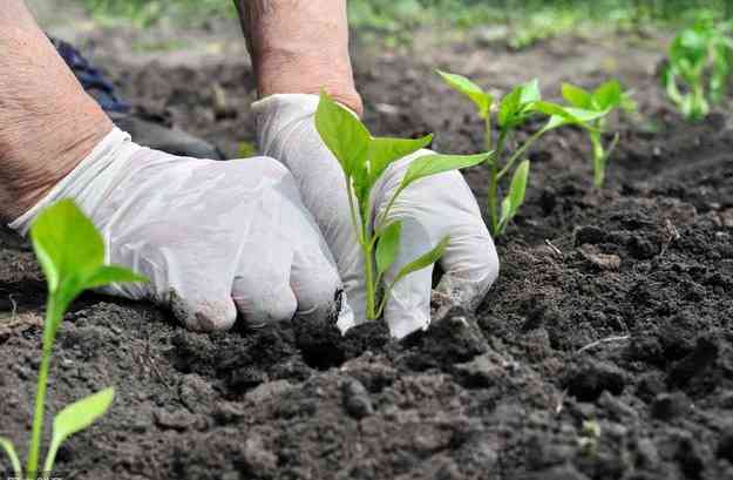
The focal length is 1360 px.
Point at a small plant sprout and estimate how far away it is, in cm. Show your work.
Location: (365, 177)
Endpoints: (325, 93), (381, 313)
Apparent size = sqrt((381 - 325)^2 + (313 - 93)^2) = 227 px
Physical size ≈ 10.9 cm
Distance from the camera = focal length * physical size / apparent size = 1360 * 10.9 / 227 = 65.3 cm
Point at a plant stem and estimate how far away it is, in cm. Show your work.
Location: (495, 184)
Endpoints: (491, 234), (502, 129)
Apparent size = sqrt((502 - 491)^2 + (234 - 129)^2) = 106 px
Physical size ≈ 6.3 cm
Distance from the camera = focal length * physical size / apparent size = 1360 * 6.3 / 106 = 80.8 cm
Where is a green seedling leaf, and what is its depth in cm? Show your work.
Location: (66, 244)
Endpoints: (56, 203), (75, 278)
Apparent size = sqrt((75 - 56)^2 + (278 - 203)^2) = 77 px
Physical size ≈ 2.9 cm
Distance from the camera = focal length * physical size / apparent size = 1360 * 2.9 / 77 = 51.2 cm
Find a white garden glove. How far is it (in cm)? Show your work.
Location: (203, 235)
Endpoints: (65, 178), (348, 312)
Apparent size = sqrt((348 - 65)^2 + (312 - 178)^2) = 313 px
Physical size ≈ 16.3 cm
Distance from the camera = focal length * physical size / apparent size = 1360 * 16.3 / 313 = 70.8 cm
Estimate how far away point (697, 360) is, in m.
0.61
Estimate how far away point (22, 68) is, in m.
0.73
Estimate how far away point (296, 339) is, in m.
0.66
